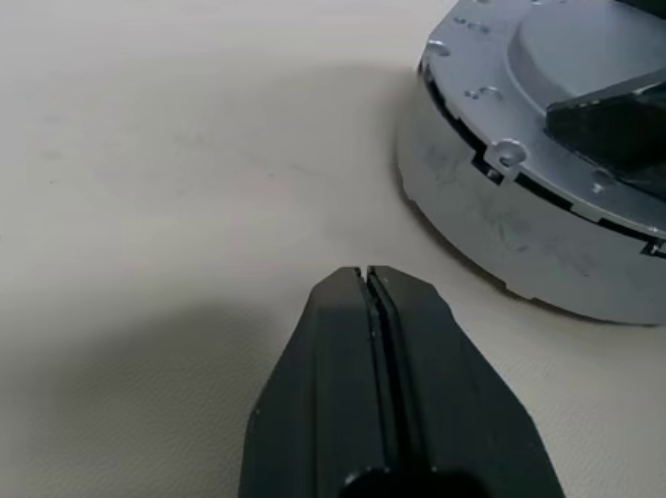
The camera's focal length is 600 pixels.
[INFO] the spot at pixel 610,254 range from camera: 118 mm.
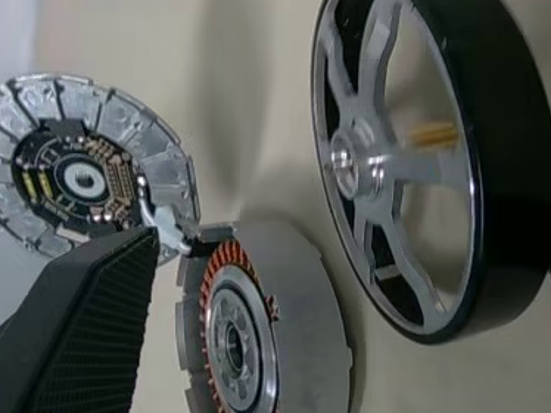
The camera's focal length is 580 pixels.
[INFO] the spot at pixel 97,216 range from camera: 235 mm.
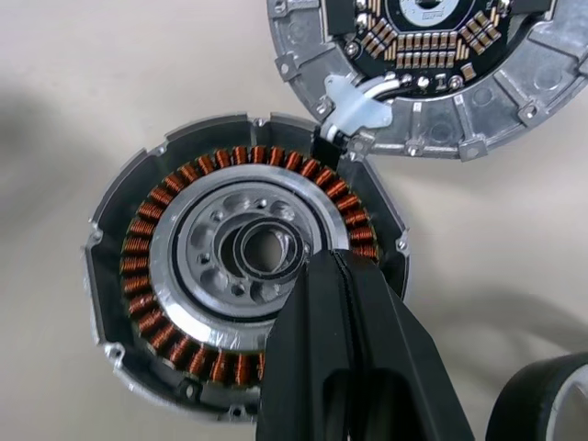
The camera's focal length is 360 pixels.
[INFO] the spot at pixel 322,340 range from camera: 63 mm.
